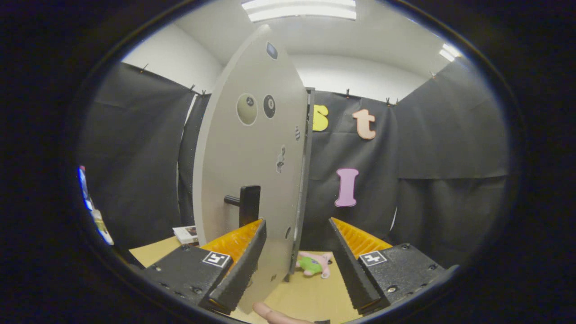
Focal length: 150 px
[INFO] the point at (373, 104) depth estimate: 96.1 centimeters
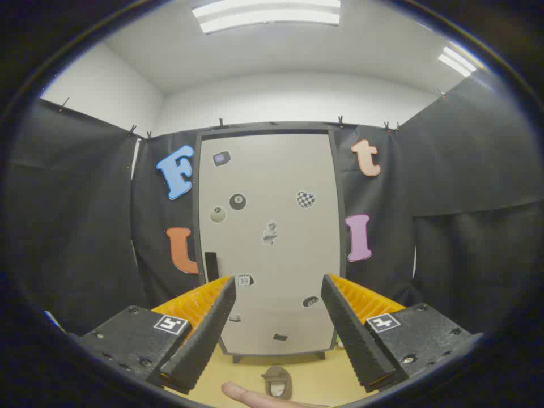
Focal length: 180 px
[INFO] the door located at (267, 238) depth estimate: 38.9 centimeters
